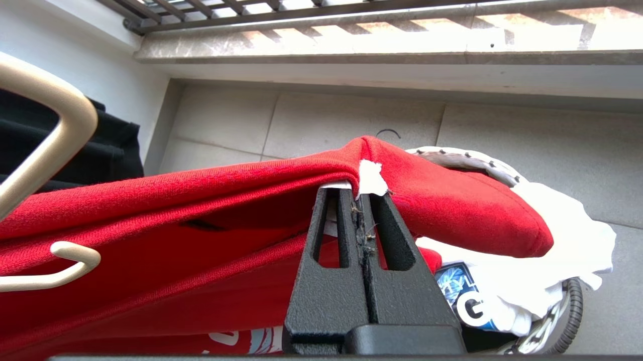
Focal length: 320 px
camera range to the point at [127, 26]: 120 cm.
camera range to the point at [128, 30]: 121 cm.
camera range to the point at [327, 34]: 78 cm.
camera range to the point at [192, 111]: 147 cm.
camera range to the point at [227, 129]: 133 cm.
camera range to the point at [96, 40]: 120 cm.
